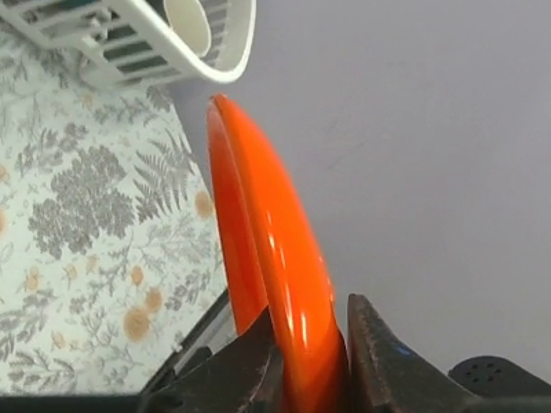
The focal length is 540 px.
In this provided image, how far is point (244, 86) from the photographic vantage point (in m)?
0.763

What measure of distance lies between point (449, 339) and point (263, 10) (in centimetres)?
53.2

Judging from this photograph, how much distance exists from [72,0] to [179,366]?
1.394 feet

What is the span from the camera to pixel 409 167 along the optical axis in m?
0.713

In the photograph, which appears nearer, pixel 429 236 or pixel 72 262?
pixel 72 262

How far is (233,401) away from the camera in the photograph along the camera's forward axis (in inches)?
2.89

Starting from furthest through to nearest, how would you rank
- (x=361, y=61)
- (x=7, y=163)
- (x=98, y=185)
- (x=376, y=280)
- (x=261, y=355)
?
(x=376, y=280) > (x=361, y=61) > (x=98, y=185) > (x=7, y=163) > (x=261, y=355)

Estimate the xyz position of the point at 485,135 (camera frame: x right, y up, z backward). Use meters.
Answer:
(0.262, 0.089, -0.656)

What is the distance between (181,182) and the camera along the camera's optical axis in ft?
2.446

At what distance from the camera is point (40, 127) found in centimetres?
56.3

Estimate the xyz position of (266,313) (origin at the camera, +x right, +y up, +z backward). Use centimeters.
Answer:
(-0.2, -2.4, -12.2)

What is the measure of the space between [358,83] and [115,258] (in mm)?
369

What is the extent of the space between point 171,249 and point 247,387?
64.1 cm

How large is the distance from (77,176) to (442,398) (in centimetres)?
57.1

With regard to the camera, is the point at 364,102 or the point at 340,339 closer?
the point at 340,339

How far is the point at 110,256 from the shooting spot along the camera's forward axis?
24.17 inches

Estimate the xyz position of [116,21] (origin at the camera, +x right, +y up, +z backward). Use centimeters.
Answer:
(-14.0, 16.4, -50.3)

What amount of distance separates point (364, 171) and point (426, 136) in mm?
99

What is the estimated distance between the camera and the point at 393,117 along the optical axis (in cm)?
70.0

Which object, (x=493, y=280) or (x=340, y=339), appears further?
(x=493, y=280)

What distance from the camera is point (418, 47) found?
2.150ft

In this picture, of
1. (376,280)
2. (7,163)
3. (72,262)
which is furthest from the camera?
(376,280)

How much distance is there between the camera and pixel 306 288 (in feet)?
0.355
